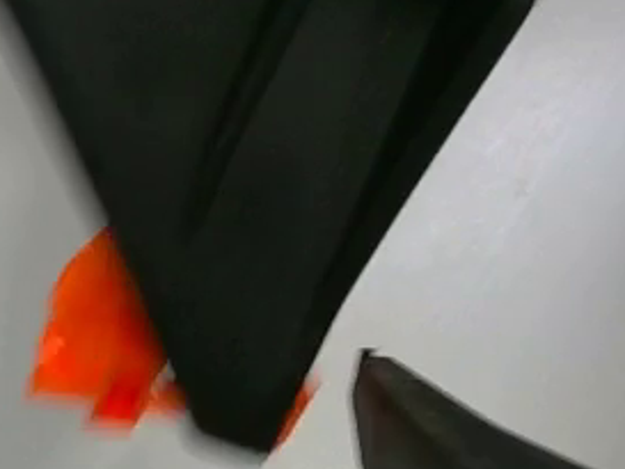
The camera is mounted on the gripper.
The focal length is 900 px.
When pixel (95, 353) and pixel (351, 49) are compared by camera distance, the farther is pixel (95, 353).
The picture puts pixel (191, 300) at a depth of 5 in.
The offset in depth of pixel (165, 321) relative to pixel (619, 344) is -9 in.
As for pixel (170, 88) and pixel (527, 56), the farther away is pixel (527, 56).
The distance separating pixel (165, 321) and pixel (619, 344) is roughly 11 in.
